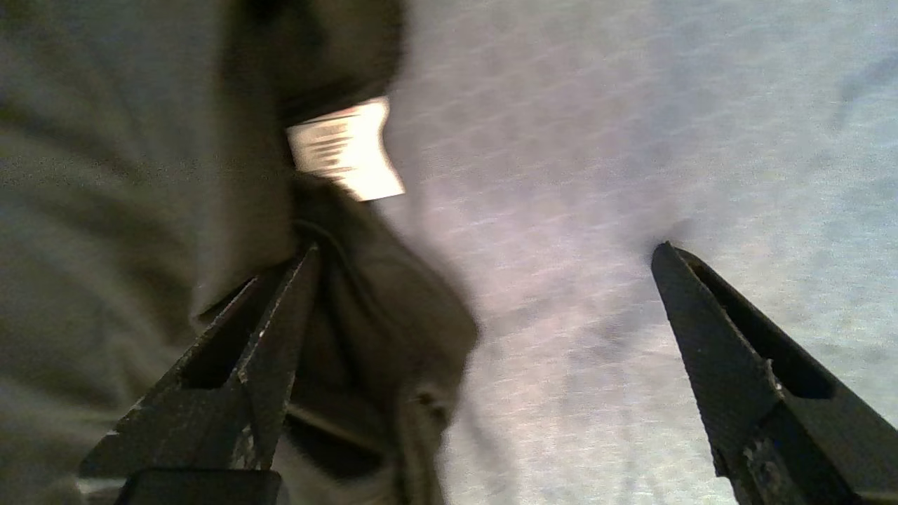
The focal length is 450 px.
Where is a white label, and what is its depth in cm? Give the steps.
Pixel: (348, 146)
Edge pixels: (296, 164), (384, 146)
Size in the image = √((384 − 296)² + (164 − 146)²) = 90 px
True size ≈ 2.4 cm
Distance from the camera = focal length × true size / size in the image = 450 × 2.4 / 90 = 12.0 cm
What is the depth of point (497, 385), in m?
0.150
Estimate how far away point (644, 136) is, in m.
0.120
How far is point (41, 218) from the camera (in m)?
0.114
